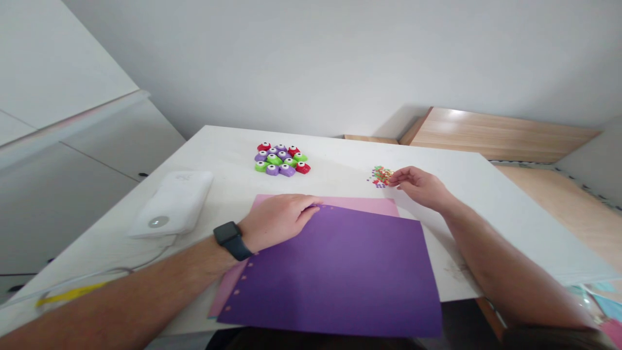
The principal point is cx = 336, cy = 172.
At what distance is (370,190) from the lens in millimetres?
370

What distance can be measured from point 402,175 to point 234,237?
340 millimetres

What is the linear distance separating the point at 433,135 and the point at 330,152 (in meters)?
0.84

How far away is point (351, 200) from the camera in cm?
33.8

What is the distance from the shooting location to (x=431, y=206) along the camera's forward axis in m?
0.28

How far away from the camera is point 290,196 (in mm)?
238

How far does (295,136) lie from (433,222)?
0.48m

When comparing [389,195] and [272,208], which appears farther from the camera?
[389,195]

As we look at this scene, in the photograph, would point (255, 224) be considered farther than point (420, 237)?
No

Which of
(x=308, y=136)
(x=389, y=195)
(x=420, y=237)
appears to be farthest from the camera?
(x=308, y=136)

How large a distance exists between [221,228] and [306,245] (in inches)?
5.13

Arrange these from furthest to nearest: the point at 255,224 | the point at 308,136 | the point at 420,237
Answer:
the point at 308,136
the point at 420,237
the point at 255,224

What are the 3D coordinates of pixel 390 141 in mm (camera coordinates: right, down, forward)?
(382, -297, 1075)

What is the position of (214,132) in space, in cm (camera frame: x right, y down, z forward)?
(-33.9, -14.5, 41.7)

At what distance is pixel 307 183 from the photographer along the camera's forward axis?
0.35 metres

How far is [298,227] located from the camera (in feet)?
0.79

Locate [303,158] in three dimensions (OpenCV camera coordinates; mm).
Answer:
(-87, -48, 395)

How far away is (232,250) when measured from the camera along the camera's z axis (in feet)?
0.58

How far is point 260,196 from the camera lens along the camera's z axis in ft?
0.99

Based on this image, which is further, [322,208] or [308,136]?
[308,136]

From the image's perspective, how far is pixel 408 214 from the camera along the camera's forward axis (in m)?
0.34

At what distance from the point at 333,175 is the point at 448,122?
985 millimetres

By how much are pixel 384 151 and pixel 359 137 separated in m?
0.59
